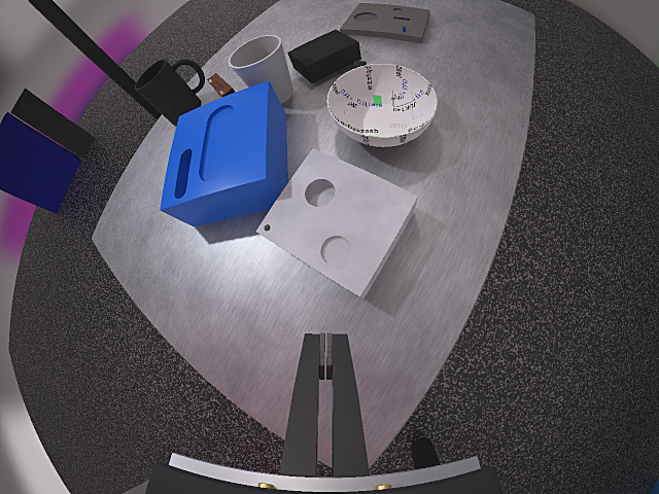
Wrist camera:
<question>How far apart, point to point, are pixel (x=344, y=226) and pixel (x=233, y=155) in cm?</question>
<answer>About 13.7 cm</answer>
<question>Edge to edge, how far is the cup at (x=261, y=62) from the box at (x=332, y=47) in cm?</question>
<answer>About 2.0 cm</answer>
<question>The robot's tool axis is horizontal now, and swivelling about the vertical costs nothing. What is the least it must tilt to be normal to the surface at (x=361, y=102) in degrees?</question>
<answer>About 50 deg</answer>
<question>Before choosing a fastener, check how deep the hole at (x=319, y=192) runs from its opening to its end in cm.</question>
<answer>About 1.3 cm</answer>
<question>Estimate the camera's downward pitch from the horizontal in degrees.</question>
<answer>About 72 deg</answer>
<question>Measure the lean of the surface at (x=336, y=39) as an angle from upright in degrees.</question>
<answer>About 90 deg</answer>
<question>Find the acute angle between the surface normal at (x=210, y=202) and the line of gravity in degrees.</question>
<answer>About 90 deg</answer>
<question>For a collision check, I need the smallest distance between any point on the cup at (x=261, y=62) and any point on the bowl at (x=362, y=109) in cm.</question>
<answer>About 7.9 cm</answer>
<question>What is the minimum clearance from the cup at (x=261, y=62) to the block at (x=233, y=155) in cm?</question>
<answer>About 1.5 cm</answer>
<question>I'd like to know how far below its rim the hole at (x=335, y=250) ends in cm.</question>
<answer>About 0.4 cm</answer>
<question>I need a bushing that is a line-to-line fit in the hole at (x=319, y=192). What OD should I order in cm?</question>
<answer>About 3.0 cm</answer>
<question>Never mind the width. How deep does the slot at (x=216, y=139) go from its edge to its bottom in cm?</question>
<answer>About 0.6 cm</answer>
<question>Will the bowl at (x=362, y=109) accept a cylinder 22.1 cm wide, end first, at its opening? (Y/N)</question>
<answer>N</answer>
